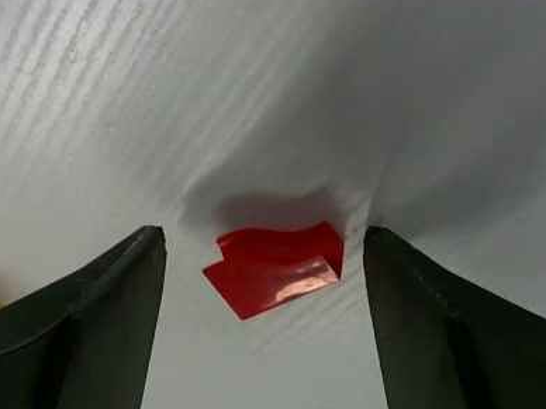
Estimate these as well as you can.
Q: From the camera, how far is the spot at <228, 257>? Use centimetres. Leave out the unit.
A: 14.5
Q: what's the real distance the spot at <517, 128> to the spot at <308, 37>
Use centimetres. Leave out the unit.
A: 5.3
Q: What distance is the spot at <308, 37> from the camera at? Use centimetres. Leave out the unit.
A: 12.5
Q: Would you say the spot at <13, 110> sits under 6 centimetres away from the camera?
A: no
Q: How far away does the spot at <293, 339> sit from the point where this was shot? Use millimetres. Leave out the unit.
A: 173
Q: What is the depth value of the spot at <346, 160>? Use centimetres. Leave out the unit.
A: 13.9
